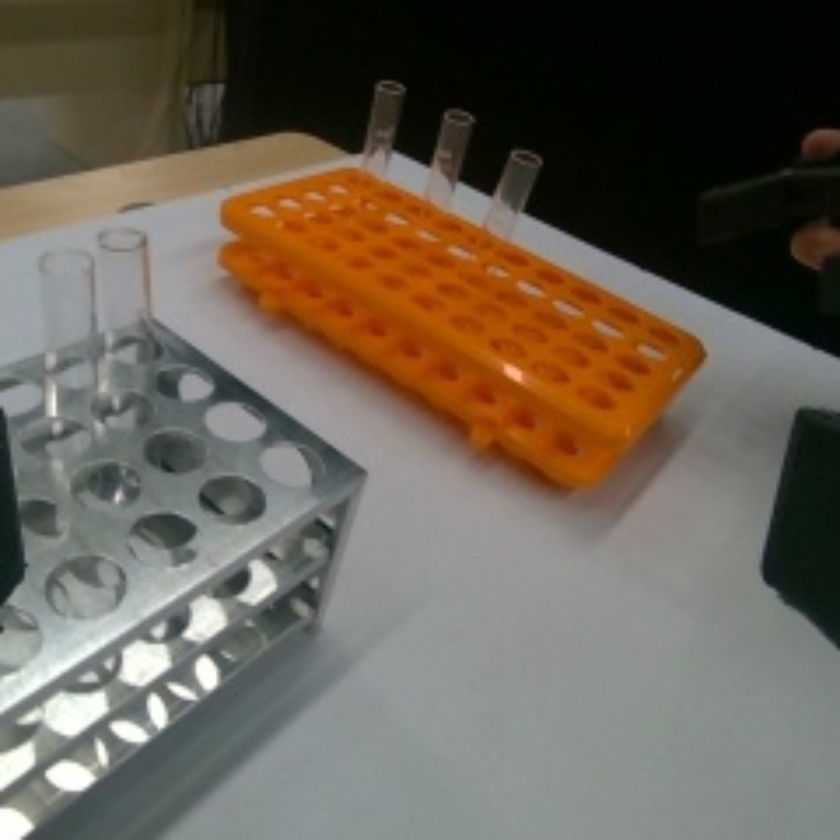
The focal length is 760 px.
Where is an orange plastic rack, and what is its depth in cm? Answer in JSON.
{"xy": [530, 355], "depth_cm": 34.5}
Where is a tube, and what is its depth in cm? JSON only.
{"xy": [519, 173], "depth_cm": 34.7}
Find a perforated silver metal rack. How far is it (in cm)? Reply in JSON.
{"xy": [183, 495], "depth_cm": 20.3}
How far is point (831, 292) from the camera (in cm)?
27.2
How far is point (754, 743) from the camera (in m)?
0.263
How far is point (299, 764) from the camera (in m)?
0.229
